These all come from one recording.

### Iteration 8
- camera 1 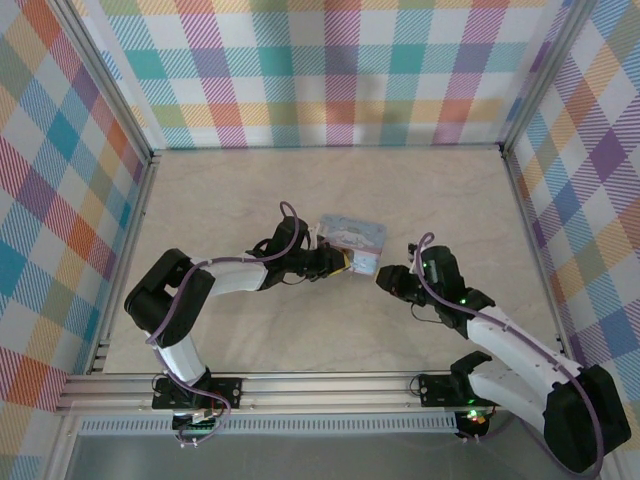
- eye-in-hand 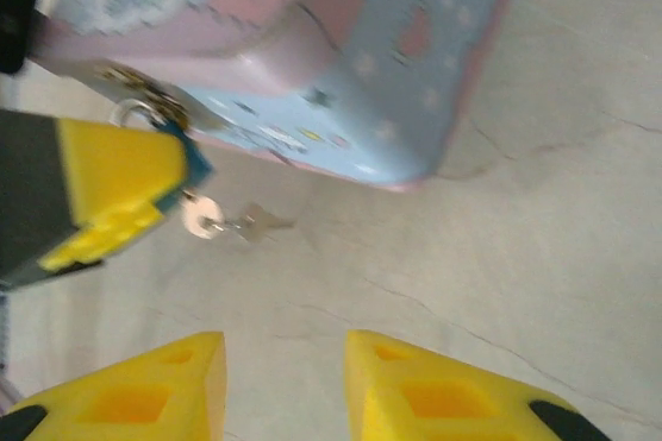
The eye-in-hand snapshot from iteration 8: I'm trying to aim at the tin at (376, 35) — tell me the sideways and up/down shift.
0.022 metres to the right, 0.054 metres up

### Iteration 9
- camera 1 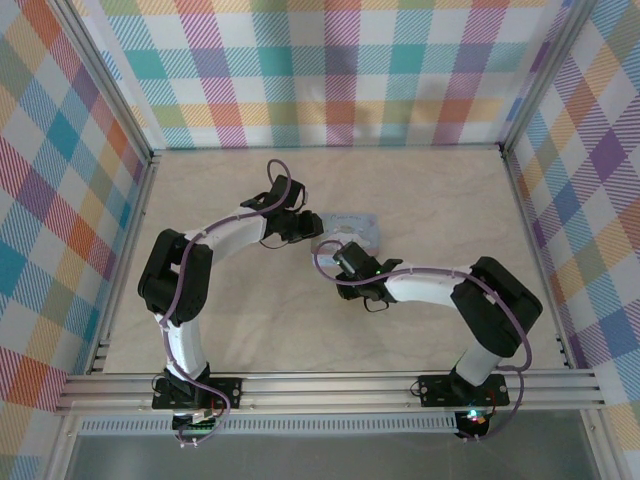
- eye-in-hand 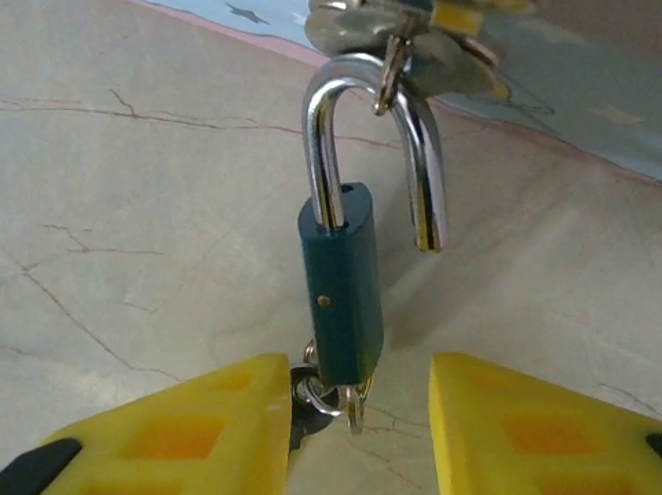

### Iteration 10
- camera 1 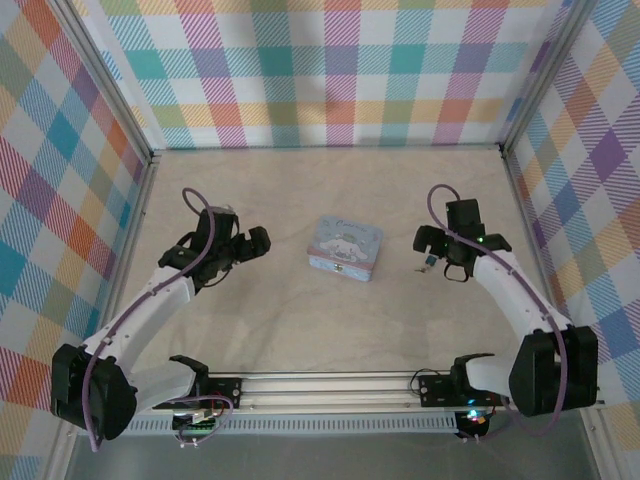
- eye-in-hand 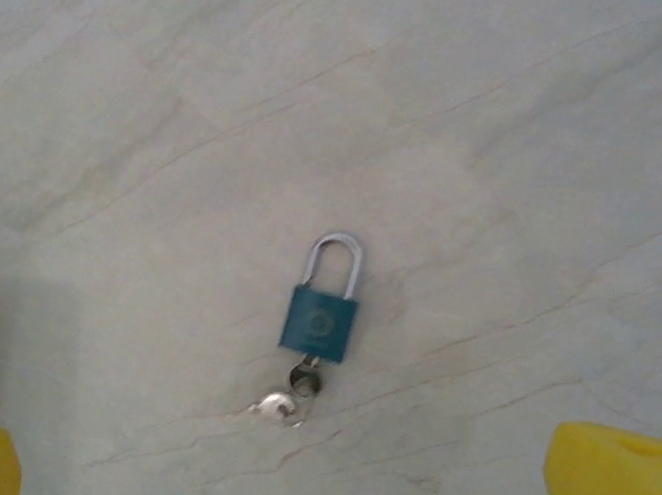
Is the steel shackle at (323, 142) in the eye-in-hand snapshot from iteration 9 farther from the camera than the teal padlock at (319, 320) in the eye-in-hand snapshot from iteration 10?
No
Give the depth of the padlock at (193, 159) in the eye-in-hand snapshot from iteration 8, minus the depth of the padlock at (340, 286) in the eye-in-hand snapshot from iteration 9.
0.079 metres
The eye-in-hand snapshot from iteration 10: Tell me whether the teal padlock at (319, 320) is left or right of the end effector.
Right
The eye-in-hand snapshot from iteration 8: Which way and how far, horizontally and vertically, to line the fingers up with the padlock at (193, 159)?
0.030 metres to the left, 0.008 metres up
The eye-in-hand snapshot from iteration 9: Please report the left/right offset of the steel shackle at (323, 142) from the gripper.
0.005 metres to the left
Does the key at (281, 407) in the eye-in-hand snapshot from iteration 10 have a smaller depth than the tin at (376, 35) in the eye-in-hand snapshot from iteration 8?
No
